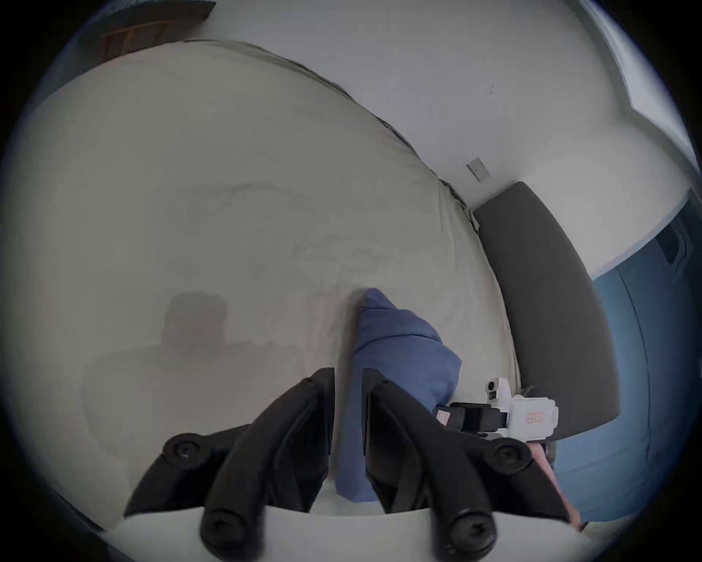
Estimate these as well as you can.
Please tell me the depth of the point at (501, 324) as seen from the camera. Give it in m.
0.737
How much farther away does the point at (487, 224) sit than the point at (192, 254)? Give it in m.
1.015
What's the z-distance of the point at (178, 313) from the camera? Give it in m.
0.124
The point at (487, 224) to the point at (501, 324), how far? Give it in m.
0.751
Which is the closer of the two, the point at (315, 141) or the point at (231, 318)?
point at (231, 318)
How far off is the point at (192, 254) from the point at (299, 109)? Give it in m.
0.476
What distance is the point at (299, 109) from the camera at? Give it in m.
0.392
